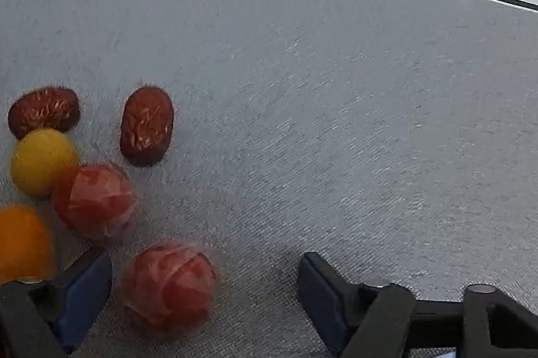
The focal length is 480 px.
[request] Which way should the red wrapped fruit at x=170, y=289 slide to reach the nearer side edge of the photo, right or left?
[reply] Left
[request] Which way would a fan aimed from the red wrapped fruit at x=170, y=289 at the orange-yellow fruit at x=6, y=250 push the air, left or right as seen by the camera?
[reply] Left
